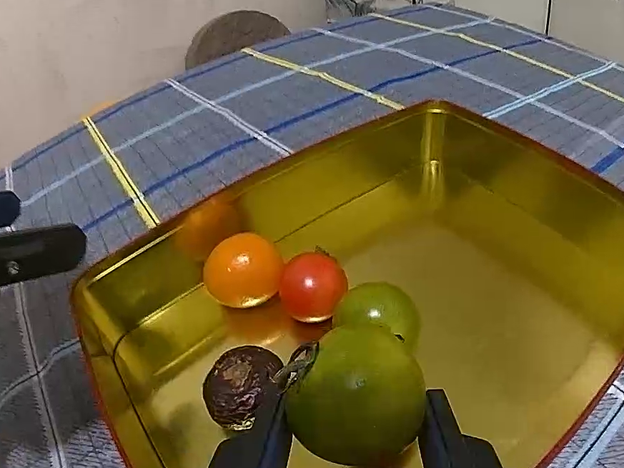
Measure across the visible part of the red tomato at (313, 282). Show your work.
Physical span ≈ 3.2 cm
Opposite edges: (313, 251), (313, 324)
Span in the image = 324 - 251 = 73 px
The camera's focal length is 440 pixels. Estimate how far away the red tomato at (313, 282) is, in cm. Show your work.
Depth = focal length * physical span / span in the image = 440 * 3.2 / 73 = 19.3 cm
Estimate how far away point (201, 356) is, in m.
0.20
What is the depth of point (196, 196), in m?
0.28
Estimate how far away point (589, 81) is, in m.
0.39
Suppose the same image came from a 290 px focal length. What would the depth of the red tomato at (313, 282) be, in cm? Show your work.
Depth = focal length * physical span / span in the image = 290 * 3.2 / 73 = 12.7 cm
